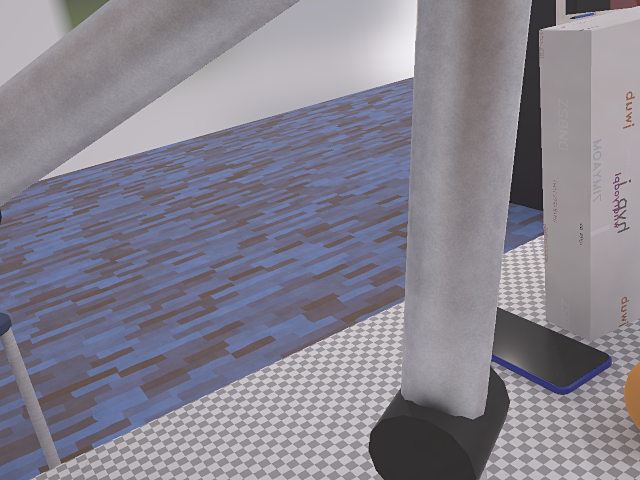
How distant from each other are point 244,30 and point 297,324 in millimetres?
1935

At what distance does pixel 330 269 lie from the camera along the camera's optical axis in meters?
2.56

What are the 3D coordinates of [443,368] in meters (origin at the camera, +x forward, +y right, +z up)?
(0.355, 0.065, -0.068)

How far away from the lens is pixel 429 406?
37.0 centimetres

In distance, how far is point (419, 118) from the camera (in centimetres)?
31.0

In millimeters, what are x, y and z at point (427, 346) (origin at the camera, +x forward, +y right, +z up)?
(354, 57, -56)

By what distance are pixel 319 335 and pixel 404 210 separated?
3.521ft

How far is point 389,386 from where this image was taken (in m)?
0.62

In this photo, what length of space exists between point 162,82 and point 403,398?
0.714 feet

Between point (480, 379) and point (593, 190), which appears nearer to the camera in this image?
point (480, 379)

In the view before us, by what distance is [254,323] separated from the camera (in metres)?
2.25

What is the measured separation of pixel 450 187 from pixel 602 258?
36.4 centimetres

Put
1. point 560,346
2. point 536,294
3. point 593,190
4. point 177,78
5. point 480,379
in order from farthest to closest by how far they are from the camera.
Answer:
point 536,294
point 560,346
point 593,190
point 480,379
point 177,78

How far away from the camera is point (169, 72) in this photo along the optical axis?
0.32 meters

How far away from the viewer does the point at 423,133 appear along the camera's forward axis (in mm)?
310

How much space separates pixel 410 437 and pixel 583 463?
20.1 centimetres

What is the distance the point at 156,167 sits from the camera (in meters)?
4.44

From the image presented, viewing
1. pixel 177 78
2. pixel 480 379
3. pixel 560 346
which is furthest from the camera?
pixel 560 346

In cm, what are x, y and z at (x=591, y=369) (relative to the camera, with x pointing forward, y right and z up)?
(58.8, 23.8, -11.3)

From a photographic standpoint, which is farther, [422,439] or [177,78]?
[422,439]

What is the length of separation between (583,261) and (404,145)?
11.393 ft

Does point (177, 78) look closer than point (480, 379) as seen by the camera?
Yes

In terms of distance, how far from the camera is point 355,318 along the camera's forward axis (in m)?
2.18
